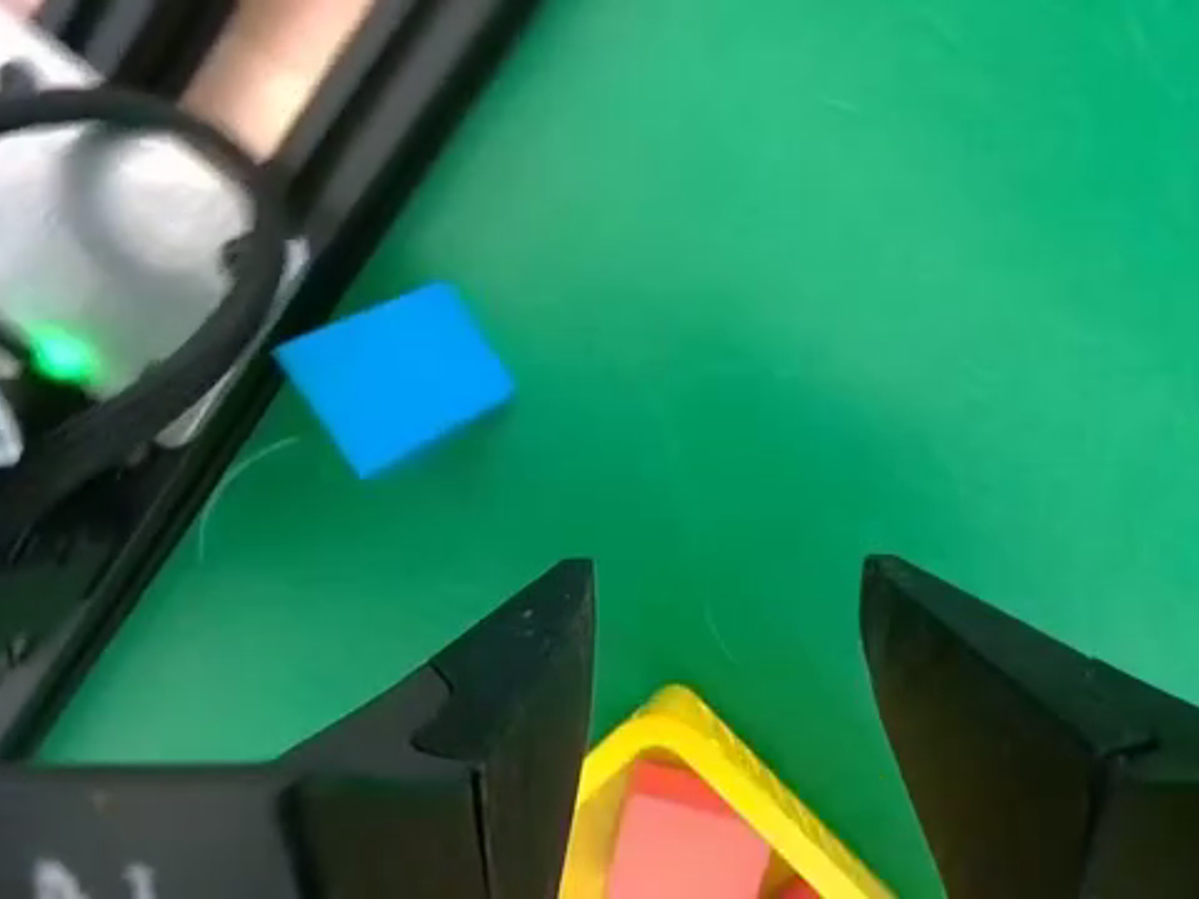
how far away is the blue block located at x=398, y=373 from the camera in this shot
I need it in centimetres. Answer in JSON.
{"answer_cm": 15.4}
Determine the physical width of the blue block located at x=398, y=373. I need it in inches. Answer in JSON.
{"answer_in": 1.4}
